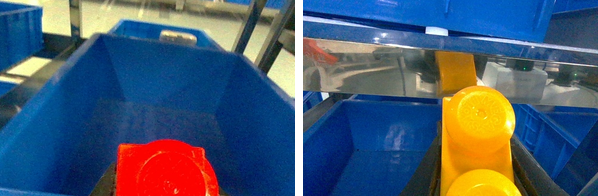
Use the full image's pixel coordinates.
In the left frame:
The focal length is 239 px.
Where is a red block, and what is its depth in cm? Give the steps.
Location: (164, 186)
Opposite edges: (115, 188), (218, 193)
Span in the image = √((218 − 115)² + (193 − 188)²) = 103 px
Real span ≈ 3.0 cm
Distance = focal length × real span / span in the image = 239 × 3.0 / 103 = 7.0 cm
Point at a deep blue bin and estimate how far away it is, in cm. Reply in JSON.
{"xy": [20, 193], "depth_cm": 16.2}
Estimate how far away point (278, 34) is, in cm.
85.8
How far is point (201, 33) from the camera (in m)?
0.911
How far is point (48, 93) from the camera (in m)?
0.285
